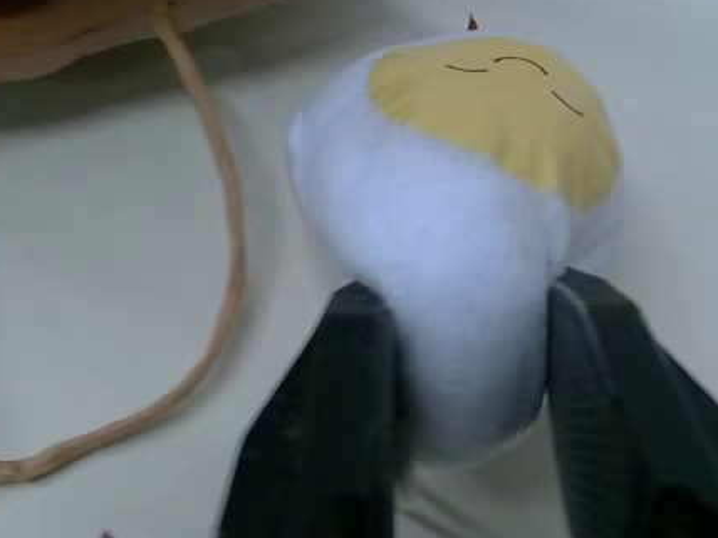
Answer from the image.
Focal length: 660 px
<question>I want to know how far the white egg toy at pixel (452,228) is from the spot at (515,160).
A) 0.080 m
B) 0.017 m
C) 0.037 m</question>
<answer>B)</answer>
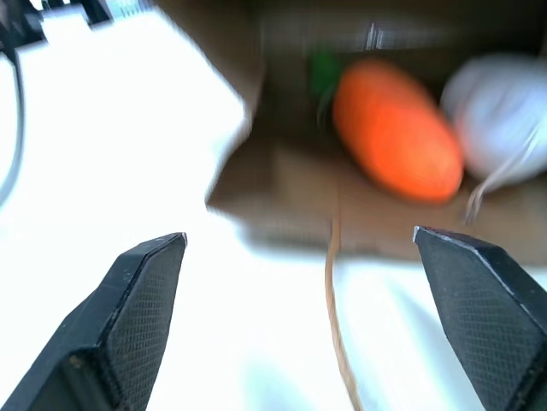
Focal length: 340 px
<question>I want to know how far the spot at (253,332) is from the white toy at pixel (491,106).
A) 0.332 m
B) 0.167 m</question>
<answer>B)</answer>
